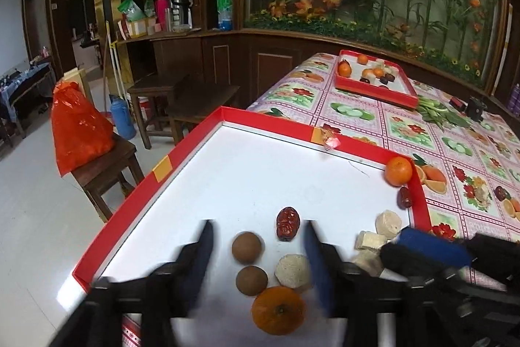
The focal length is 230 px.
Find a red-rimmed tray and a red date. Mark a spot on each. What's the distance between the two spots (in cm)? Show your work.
Red-rimmed tray: at (130, 201), depth ≈ 17.2 cm
Red date: at (288, 223), depth ≈ 17.4 cm
Gap across the image ≈ 13.6 cm
Depth gap = 17.4 − 17.2 = 0.2 cm
Distance = √(gap across the image² + depth gap²) = √(13.6² + 0.2²) = 13.6 cm
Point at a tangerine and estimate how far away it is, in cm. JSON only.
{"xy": [278, 310], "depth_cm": 11.1}
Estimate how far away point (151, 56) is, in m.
1.72
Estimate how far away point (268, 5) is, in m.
1.18
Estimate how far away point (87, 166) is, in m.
0.67
